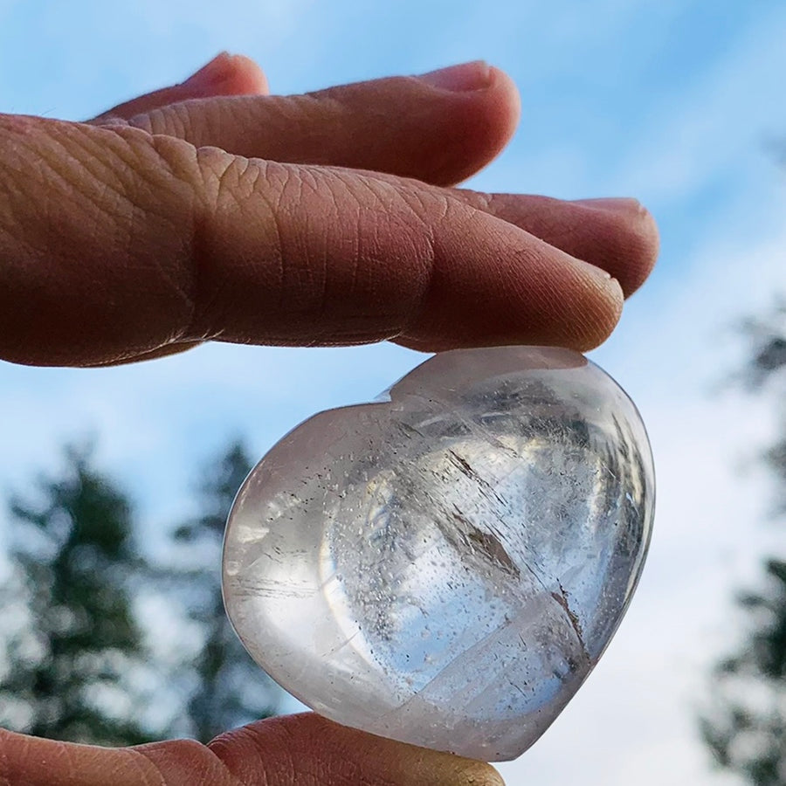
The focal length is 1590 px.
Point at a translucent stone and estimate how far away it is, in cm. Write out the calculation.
Position in the image: (447, 549)
Opposite edges: (265, 668), (639, 420)
Size in pixels = sqrt((639 - 265)^2 + (668 - 420)^2) = 449 px
Actual size: about 4.9 cm
Distance from the camera = focal length * actual size / size in pixels = 1590 * 4.9 / 449 = 17.4 cm
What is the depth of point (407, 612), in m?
0.169
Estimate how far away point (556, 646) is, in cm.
17.4
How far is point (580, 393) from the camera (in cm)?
17.8
